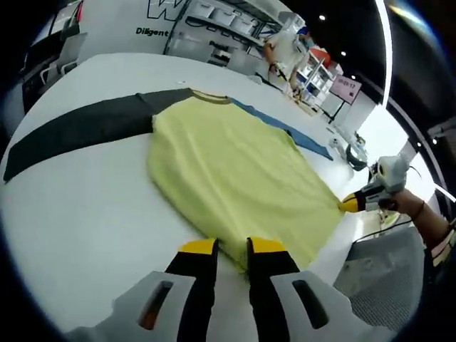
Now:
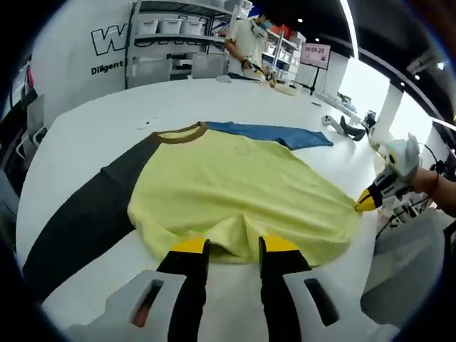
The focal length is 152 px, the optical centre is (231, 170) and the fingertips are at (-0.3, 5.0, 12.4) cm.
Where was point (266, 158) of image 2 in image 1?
[272, 138]
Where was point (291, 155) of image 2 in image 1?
[293, 145]
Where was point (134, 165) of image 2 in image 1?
[166, 100]
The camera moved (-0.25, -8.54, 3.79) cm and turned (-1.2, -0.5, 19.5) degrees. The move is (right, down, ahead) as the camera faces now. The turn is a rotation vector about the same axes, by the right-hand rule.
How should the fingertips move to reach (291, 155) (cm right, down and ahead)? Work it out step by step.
Same point in image 1: (293, 145)
Lens distortion: too large to triangulate
Estimated depth ≈ 31.3 cm
Right of the camera ≈ 13.0 cm
Down from the camera ≈ -3.2 cm
From the fingertips = (right, down, depth) − fingertips = (13.0, -3.2, 31.3) − (-0.3, 5.0, 12.4) = (13.3, -8.2, 18.9) cm
Between the fingers? no
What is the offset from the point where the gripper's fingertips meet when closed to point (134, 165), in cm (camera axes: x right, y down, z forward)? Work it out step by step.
Same point in image 1: (166, 100)
Lens distortion: too large to triangulate
Estimated depth ≈ 22.1 cm
Right of the camera ≈ -16.7 cm
Down from the camera ≈ -0.8 cm
From the fingertips = (right, down, depth) − fingertips = (-16.7, -0.8, 22.1) − (-0.3, 5.0, 12.4) = (-16.4, -5.8, 9.7) cm
Between the fingers? no
